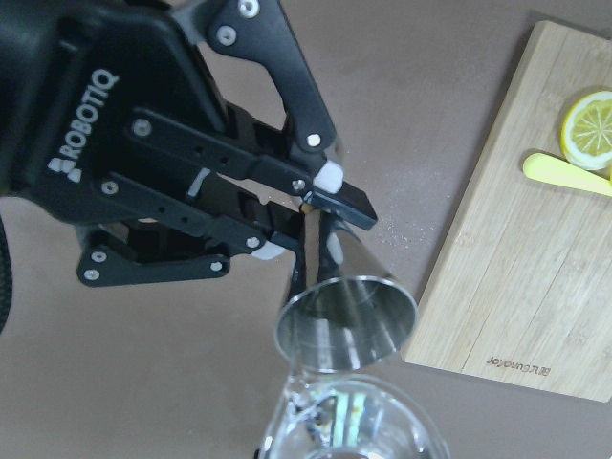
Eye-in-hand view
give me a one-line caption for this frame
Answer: A Robotiq gripper tips a metal cup over a clear container, next to a wooden board with a lemon slice.
Estimate the camera's range to the jigger at pixel (349,320). Tell me briefly.
Answer: 6.7 inches, roughly.
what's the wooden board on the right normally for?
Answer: It's for cutting and preparing food on.
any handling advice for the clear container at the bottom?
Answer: Grip gently, keep upright, don't knock it.
